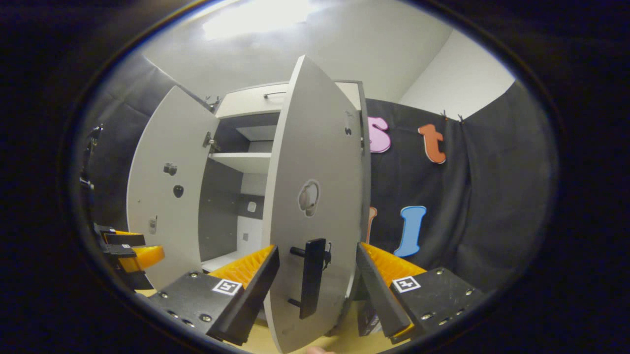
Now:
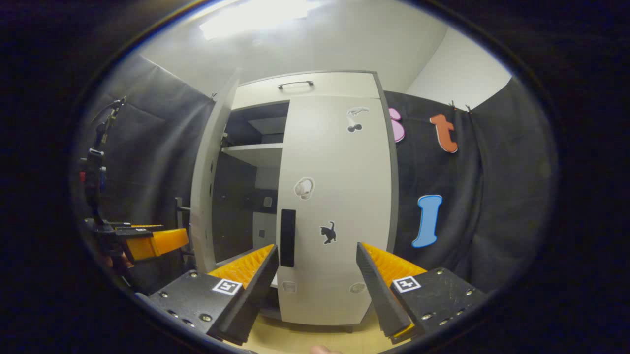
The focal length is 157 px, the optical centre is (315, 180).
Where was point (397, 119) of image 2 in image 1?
[384, 129]
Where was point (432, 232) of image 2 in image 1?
[415, 242]
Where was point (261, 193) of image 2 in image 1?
[245, 198]
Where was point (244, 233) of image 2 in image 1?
[229, 236]
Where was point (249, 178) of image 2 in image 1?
[235, 184]
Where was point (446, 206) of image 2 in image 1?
[430, 217]
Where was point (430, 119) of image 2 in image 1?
[418, 129]
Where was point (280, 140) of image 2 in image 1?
[268, 148]
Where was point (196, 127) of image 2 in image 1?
hidden
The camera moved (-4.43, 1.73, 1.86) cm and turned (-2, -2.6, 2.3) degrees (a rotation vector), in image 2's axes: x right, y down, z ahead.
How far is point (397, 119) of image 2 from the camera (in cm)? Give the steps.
In image 1: (384, 129)
Lens distortion: too large to triangulate
Depth ≈ 69.7 cm
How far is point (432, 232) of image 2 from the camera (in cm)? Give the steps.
In image 1: (415, 242)
Lens distortion: too large to triangulate
Depth ≈ 62.9 cm
